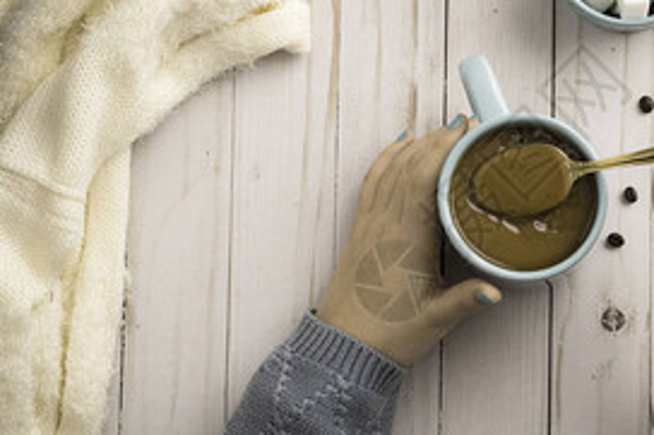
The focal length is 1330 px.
How far into the scene is the surface at [99, 251], counting from the camera (centimetres)? No need to be exact. Answer: Approximately 74 cm.
Looking at this photo, what's the depth of the light blue mug near [491, 123] (centimetres)? No need to be exact. Answer: Approximately 68 cm.
Find the depth of the surface at [128, 73]. Report lengths in centimetres. No need to be exact. Answer: Approximately 73 cm.
In this picture, how far from the camera is the surface at [87, 49] (centimetres)? No need to be exact. Answer: Approximately 72 cm.
Need depth of the surface at [203, 58] from the camera. Report lengths in centimetres. No need to be exact. Answer: Approximately 75 cm.
Distance between the surface at [87, 49] and the light blue mug near [491, 123] please
Report lengths in centimetres. No need to be exact. Answer: Approximately 23 cm.
